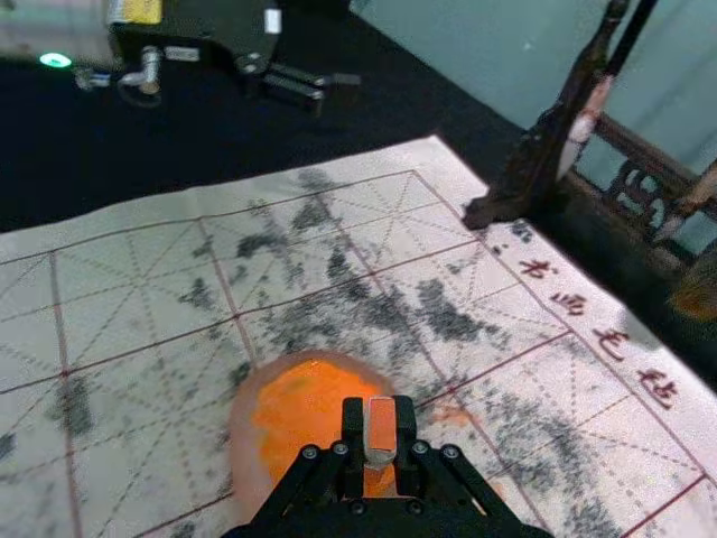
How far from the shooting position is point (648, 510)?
22.0cm

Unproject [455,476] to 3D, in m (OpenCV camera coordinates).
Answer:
(0.031, 0.065, 0.138)

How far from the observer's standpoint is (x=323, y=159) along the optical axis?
1.334 ft

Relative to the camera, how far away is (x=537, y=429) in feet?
0.802

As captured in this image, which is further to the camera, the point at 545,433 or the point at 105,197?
the point at 105,197

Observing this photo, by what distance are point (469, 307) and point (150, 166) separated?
285 millimetres

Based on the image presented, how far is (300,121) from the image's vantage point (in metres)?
0.447

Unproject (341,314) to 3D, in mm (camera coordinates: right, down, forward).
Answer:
(-9, 30, 289)

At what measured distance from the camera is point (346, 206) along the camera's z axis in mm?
363

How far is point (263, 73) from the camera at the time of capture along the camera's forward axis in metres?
0.261

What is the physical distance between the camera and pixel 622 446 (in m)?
0.241

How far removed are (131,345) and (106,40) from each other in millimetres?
177

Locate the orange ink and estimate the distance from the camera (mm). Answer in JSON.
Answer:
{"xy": [304, 409], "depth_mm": 227}

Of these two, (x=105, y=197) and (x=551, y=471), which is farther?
(x=105, y=197)

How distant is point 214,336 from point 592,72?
11.31 inches

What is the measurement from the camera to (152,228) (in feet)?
1.062

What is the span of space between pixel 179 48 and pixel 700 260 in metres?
0.312

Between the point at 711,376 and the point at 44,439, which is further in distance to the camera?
the point at 711,376
